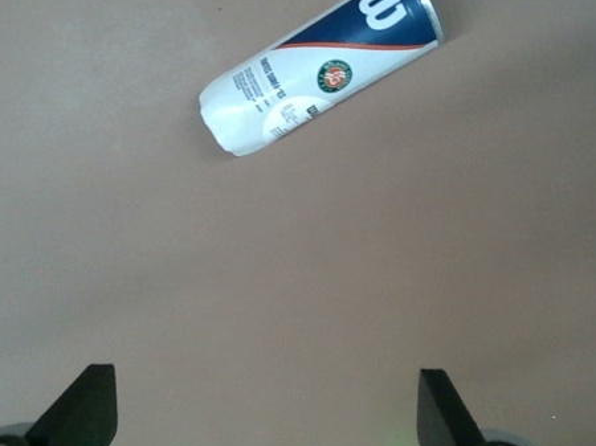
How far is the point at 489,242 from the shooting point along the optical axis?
0.543 m

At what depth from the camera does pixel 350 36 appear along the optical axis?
1.343 ft

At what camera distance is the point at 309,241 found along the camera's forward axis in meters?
0.556

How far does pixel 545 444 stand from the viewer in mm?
639

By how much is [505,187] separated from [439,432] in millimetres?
438

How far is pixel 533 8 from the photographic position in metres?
0.455

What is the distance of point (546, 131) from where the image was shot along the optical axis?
19.52 inches

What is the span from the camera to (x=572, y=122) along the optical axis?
49.1 cm

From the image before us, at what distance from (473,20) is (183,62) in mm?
276

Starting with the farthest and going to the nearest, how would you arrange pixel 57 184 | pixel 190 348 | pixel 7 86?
pixel 190 348 > pixel 57 184 > pixel 7 86

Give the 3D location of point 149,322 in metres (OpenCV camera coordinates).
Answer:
(-0.175, 0.116, 0.608)

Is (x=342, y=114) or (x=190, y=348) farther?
(x=190, y=348)

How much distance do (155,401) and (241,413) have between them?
10.9cm

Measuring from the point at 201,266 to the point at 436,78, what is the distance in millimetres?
317

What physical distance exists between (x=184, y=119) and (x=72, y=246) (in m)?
0.201

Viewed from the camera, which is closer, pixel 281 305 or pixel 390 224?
pixel 390 224

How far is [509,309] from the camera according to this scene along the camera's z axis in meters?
0.571

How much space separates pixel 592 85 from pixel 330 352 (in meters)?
0.394

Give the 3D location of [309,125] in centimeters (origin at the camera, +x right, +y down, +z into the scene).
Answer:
(1.1, -9.8, 50.9)

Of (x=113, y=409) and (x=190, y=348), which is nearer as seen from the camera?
(x=113, y=409)

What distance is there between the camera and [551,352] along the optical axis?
589 millimetres

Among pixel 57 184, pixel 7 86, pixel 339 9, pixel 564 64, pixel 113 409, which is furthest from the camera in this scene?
pixel 57 184

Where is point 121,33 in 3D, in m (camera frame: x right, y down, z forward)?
(-0.170, -0.183, 0.487)
